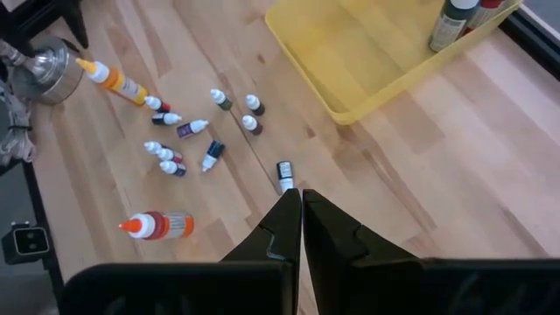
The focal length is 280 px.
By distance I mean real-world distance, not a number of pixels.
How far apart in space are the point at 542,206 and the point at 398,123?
176 millimetres

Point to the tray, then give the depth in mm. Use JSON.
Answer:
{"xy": [367, 70], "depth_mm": 396}

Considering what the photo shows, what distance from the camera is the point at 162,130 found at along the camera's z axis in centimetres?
45.9

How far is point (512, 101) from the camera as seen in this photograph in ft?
1.12

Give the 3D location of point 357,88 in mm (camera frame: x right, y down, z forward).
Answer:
(110, -93, 394)

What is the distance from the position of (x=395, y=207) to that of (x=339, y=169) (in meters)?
0.08

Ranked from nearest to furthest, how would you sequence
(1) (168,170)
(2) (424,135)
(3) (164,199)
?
(2) (424,135), (1) (168,170), (3) (164,199)

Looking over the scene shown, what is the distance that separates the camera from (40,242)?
0.44 meters

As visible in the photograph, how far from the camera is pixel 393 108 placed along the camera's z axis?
0.38 m

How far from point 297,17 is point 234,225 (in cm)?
32.0

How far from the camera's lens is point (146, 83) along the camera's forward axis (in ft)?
1.60

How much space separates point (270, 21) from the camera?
1.305ft

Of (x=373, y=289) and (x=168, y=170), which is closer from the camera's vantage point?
(x=373, y=289)

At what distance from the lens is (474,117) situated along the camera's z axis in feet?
1.14

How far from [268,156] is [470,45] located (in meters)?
0.30

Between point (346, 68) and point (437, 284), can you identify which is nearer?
point (437, 284)

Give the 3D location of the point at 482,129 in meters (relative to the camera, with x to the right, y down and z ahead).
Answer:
(0.249, -0.033, 0.343)

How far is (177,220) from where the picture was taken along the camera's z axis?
1.223 ft
